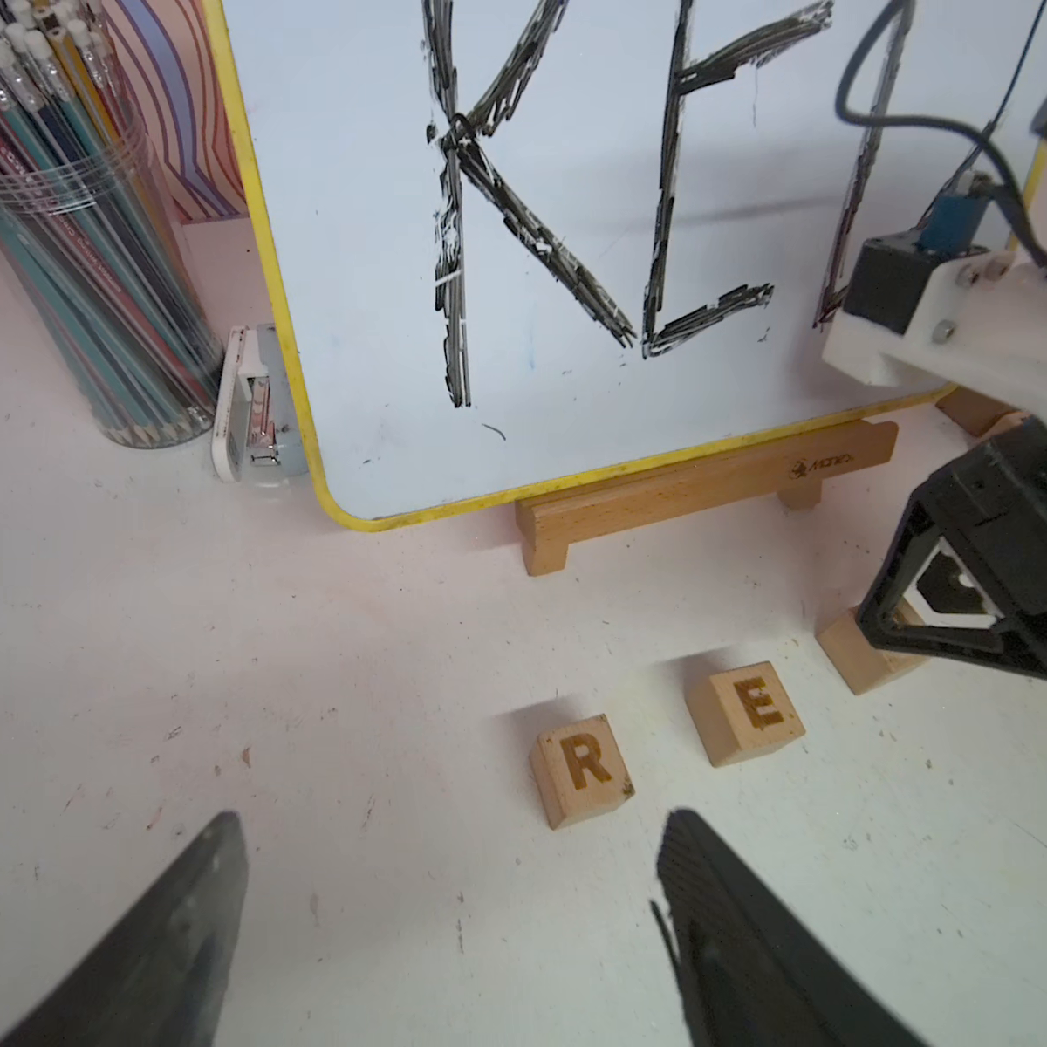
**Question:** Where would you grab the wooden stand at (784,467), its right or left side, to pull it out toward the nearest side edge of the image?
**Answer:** right

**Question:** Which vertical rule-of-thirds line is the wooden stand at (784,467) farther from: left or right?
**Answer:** left

